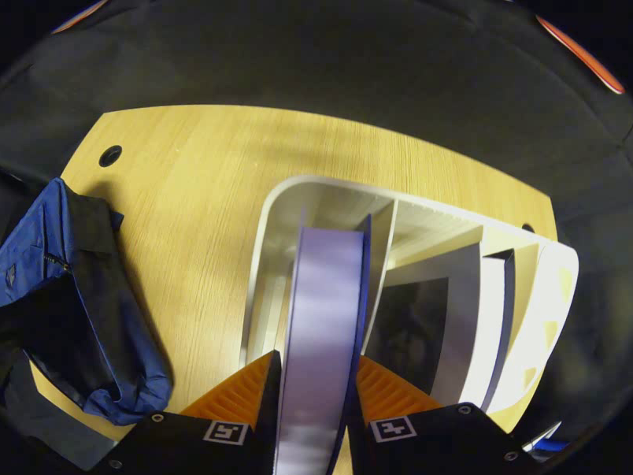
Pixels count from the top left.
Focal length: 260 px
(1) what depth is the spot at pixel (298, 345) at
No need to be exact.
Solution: 0.11 meters
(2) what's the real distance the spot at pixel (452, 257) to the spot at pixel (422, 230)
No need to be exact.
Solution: 0.09 meters
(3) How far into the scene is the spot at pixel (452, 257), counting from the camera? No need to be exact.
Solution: 0.14 meters
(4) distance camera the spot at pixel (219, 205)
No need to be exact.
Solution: 0.35 meters
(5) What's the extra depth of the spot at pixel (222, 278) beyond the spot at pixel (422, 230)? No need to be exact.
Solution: 0.10 meters
